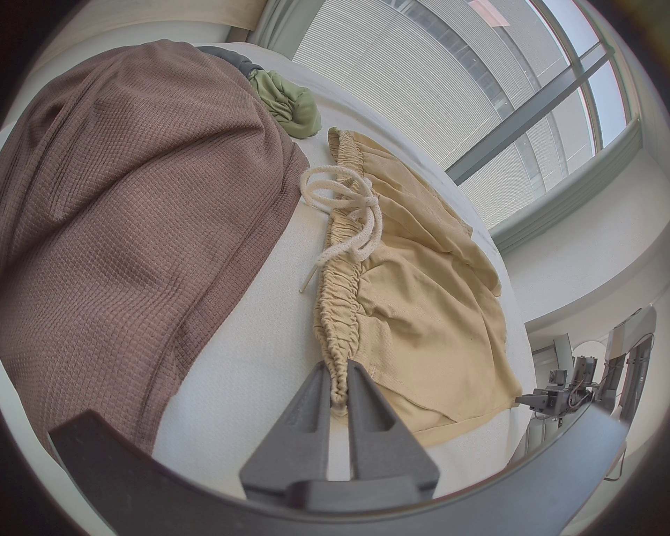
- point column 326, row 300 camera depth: 9.9 cm.
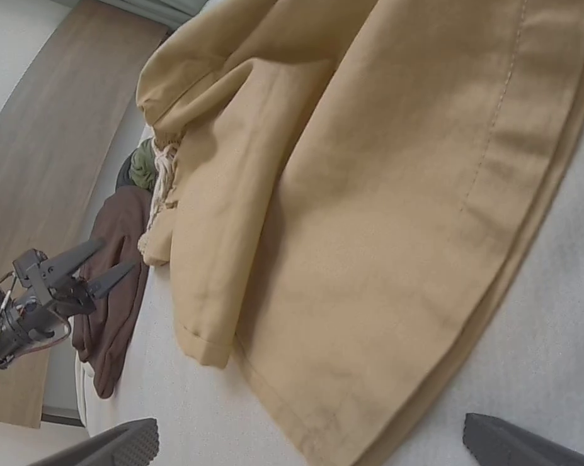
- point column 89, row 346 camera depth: 44.8 cm.
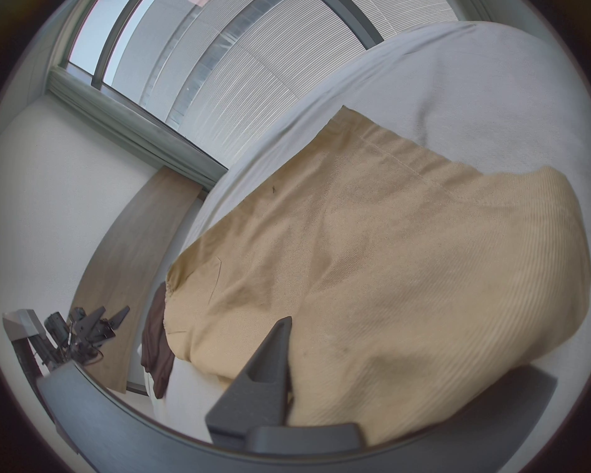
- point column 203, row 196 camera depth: 123.0 cm.
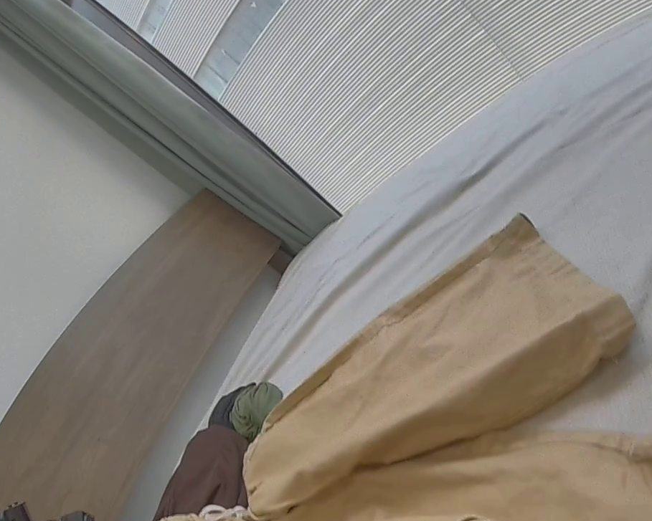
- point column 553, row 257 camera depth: 28.3 cm.
